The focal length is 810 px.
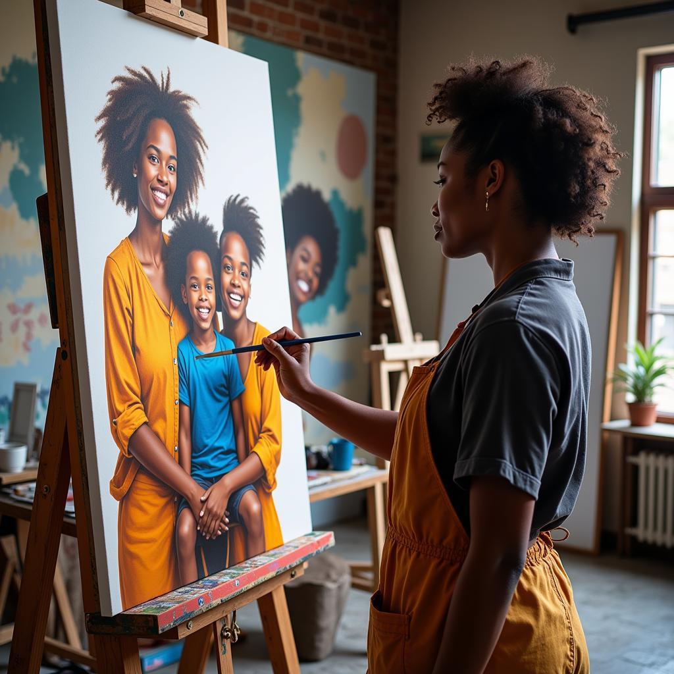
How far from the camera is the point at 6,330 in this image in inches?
123

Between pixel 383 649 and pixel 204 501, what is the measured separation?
1.88 feet

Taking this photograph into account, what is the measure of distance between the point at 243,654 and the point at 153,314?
1.88 metres

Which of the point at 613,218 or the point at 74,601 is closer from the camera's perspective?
the point at 74,601

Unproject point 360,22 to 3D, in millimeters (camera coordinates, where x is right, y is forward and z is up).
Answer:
(138, 4805, 1858)

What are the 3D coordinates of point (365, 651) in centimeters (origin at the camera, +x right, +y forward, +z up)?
(11, 313, -121)

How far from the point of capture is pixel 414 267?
5.15 meters

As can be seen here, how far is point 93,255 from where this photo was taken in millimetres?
1473

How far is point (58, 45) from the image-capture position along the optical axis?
1.44m

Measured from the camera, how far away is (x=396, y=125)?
5191 mm

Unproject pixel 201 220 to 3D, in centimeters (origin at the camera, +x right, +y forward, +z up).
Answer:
(-29, 176, 25)

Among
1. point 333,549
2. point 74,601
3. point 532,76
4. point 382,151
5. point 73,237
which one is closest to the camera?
point 532,76

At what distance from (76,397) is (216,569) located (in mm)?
495

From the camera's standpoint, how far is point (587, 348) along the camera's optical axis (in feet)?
4.05

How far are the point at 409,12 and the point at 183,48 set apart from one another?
12.2 ft

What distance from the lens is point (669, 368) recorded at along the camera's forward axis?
13.6ft

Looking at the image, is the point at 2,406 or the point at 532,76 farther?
the point at 2,406

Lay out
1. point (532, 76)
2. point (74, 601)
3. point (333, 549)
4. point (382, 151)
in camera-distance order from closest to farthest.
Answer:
point (532, 76) < point (74, 601) < point (333, 549) < point (382, 151)

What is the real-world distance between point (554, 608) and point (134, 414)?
0.82 meters

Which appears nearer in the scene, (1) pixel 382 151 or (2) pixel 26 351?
(2) pixel 26 351

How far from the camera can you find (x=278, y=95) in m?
4.20

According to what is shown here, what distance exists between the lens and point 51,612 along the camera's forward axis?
9.77 feet

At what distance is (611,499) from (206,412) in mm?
3228
